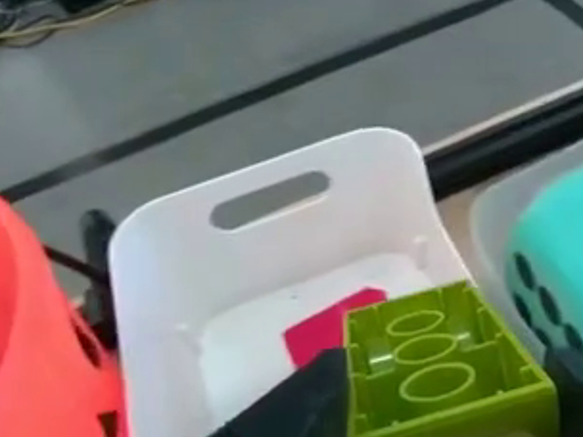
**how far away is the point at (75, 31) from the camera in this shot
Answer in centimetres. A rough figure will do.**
254

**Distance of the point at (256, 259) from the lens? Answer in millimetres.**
313

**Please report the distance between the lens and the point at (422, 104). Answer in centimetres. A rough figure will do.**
178

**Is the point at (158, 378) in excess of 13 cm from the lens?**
yes

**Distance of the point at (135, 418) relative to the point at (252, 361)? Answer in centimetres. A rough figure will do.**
10

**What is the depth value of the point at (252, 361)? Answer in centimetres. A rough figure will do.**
30

